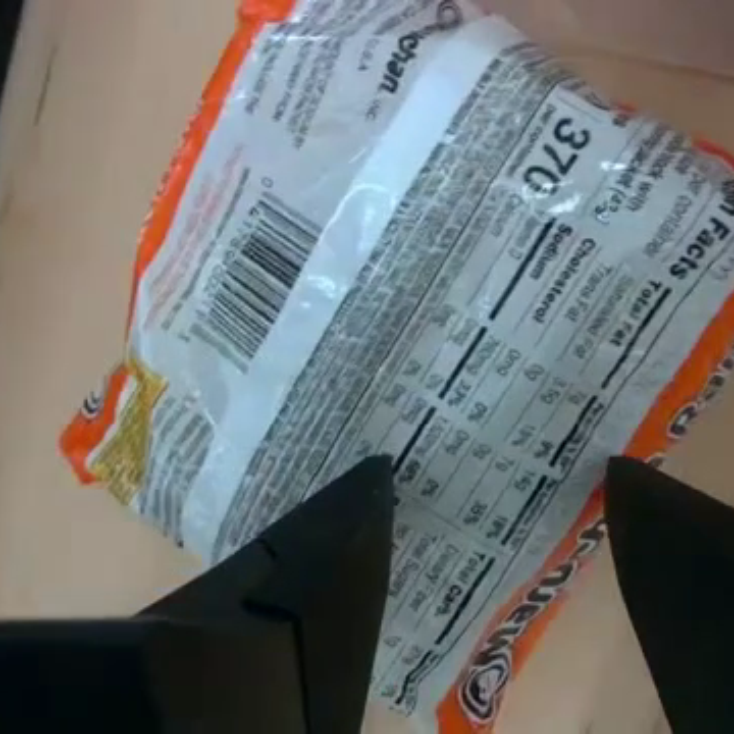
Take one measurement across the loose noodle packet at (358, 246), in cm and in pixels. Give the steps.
Physical size ≈ 10.0 cm
Edges: (189, 129), (661, 457)
Size in the image = √((661 − 189)² + (457 − 129)²) = 575 px
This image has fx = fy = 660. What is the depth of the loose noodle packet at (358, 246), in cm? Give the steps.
Depth = focal length × physical size ÷ size in the image = 660 × 10.0 ÷ 575 = 11.5 cm
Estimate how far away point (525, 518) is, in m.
0.11
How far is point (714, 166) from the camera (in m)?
0.10
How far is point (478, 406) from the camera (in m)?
0.11
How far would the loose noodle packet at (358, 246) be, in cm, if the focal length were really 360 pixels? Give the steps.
Depth = focal length × physical size ÷ size in the image = 360 × 10.0 ÷ 575 = 6.3 cm
